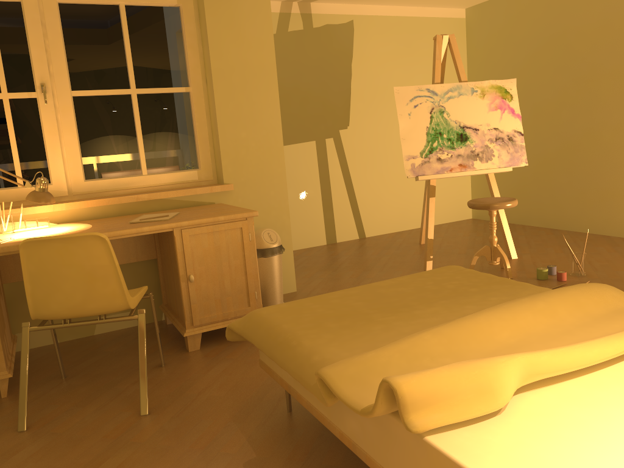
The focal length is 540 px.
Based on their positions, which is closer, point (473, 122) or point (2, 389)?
point (2, 389)

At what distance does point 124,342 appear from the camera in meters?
3.20

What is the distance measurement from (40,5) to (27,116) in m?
0.65

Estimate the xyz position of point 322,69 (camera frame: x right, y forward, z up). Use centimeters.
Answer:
(10, 539, 165)

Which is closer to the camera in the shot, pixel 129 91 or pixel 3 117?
pixel 3 117

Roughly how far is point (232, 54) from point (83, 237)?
6.06 feet

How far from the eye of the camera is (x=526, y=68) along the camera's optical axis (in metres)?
5.49

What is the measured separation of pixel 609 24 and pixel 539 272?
2462 mm

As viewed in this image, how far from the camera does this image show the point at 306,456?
1.88 metres

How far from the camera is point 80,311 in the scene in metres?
2.32

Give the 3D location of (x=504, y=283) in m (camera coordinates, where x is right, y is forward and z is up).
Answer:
(0.81, 2.27, -0.21)

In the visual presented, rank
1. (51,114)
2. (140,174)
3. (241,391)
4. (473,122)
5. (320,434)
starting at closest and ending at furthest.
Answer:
(320,434), (241,391), (51,114), (140,174), (473,122)

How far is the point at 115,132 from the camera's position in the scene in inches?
135

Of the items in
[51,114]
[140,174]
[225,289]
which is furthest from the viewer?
[140,174]

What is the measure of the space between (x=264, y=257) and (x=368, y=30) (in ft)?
10.5

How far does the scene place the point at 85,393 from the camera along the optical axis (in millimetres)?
2543

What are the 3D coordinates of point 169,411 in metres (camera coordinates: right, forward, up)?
(-0.61, 2.30, -0.75)

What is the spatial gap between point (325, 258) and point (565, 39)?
119 inches

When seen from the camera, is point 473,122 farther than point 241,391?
Yes

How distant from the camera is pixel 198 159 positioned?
368 cm

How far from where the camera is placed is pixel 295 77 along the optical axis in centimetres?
528

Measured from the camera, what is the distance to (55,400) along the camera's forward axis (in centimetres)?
249

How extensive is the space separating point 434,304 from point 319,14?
407 centimetres
